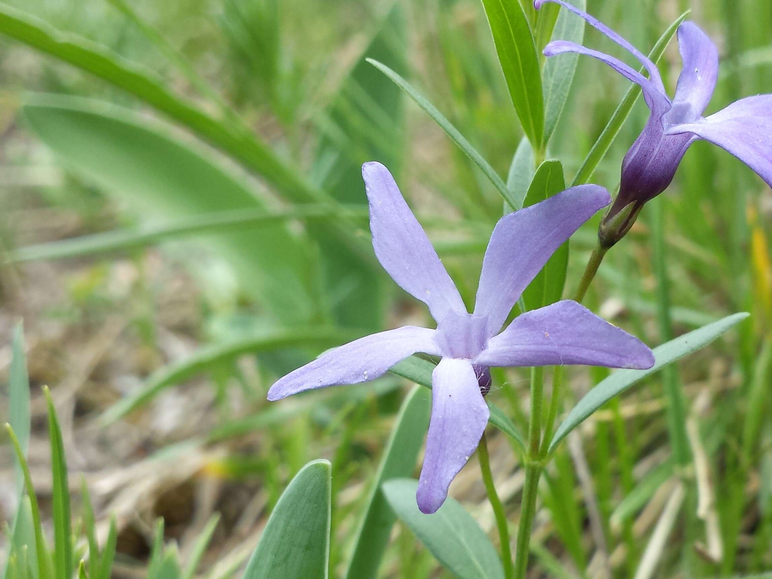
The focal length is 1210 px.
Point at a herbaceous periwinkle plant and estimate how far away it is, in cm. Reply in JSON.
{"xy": [536, 347], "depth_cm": 12.0}
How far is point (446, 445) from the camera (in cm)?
11.4
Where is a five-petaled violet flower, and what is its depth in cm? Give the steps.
Location: (474, 326)
Opposite edges: (268, 398), (608, 198)
Size in pixels = √((608 − 268)² + (398 − 198)²) = 394 px
Physical size ≈ 4.0 cm
Depth = focal length × physical size / size in pixels = 1210 × 4.0 / 394 = 12.3 cm
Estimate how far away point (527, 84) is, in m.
0.133
